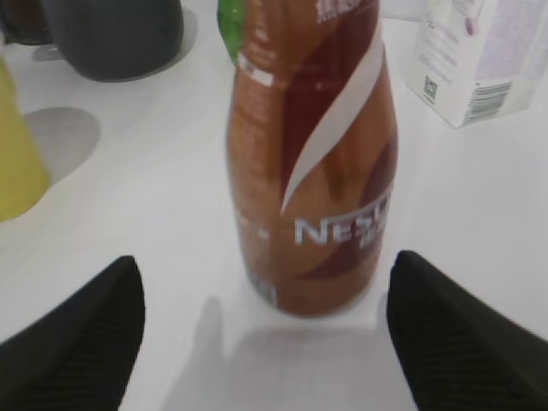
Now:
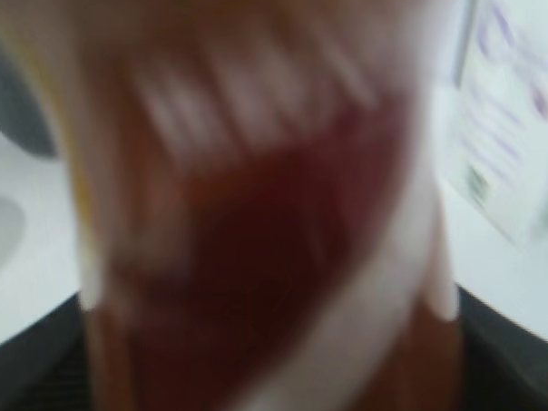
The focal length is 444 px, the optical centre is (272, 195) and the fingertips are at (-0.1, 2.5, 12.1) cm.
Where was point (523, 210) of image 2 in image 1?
[459, 102]
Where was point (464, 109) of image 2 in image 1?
[423, 34]
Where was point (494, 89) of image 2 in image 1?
[441, 18]
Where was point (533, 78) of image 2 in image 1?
[464, 8]
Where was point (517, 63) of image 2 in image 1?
out of view
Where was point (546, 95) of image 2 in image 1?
[471, 20]
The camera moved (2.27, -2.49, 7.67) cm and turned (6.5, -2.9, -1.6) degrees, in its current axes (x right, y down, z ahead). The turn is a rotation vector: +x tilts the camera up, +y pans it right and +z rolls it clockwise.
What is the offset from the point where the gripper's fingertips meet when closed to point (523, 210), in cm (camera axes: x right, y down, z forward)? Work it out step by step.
In image 1: (459, 102)
Lens distortion: small
Without the rotation = (459, 102) rotated by (-6.5, 2.9, 1.6) degrees = (485, 158)
Disparity in y = 158 - 210 = -52 px
Pixels from centre = 158 - 195 = -37 px
Depth = (focal length * move down - pixels from centre * move ahead) / disparity = (444 * (-2.49) - (-37) * 7.67) / (-52) = (-1105.56 - (-283.79)) / (-52) = -821.77 / (-52) = 15.8 cm
Right of the camera = (x - centre x) * depth / focal length = (523 - 272) * 15.8 / 444 = 8.9 cm
Down from the camera = (y - centre y) * depth / focal length = (210 - 195) * 15.8 / 444 = 0.5 cm
From the fingertips = (right, down, depth) - fingertips = (8.9, 0.5, 15.8) - (-0.1, 2.5, 12.1) = (9.0, -2.0, 3.7) cm
Between the fingers? no
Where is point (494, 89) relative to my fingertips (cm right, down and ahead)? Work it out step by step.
In image 1: (441, 18)
Lens distortion: small
Without the rotation = (441, 18) rotated by (-6.5, 2.9, 1.6) degrees = (465, 76)
Disparity in x = 465 - 494 = -29 px
Pixels from centre = 465 - 272 = 193 px
Depth = (focal length * move right - pixels from centre * move ahead) / disparity = (444 * 2.27 - 193 * 7.67) / (-29) = (1007.88 - 1480.31) / (-29) = -472.43 / (-29) = 16.3 cm
Right of the camera = (x - centre x) * depth / focal length = (494 - 272) * 16.3 / 444 = 8.2 cm
Down from the camera = (y - centre y) * depth / focal length = (89 - 195) * 16.3 / 444 = -3.9 cm
From the fingertips = (right, down, depth) - fingertips = (8.2, -3.9, 16.3) - (-0.1, 2.5, 12.1) = (8.3, -6.4, 4.2) cm
Between the fingers? no
